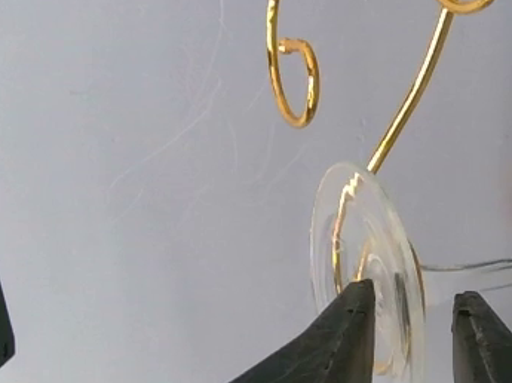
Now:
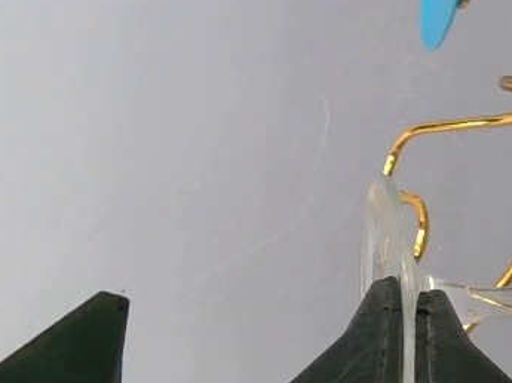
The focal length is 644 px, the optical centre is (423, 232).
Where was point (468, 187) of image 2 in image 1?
[386, 53]
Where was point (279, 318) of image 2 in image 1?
[206, 214]
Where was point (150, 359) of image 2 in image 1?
[75, 271]
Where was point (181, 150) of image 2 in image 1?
[61, 44]
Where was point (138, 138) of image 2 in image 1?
[8, 35]
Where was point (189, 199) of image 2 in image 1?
[81, 98]
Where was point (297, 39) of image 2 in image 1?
out of view
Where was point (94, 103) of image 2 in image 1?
out of view
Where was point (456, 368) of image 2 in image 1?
on the gripper
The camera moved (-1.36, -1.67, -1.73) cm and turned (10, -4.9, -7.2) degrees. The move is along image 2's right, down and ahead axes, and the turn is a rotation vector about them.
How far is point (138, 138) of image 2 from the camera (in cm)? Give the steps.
Match in image 1: (8, 35)
Lens distortion: too large to triangulate
Estimated depth ≈ 54.5 cm
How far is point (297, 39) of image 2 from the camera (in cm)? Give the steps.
Match in image 1: out of view, so can't triangulate
Estimated depth ≈ 59.1 cm
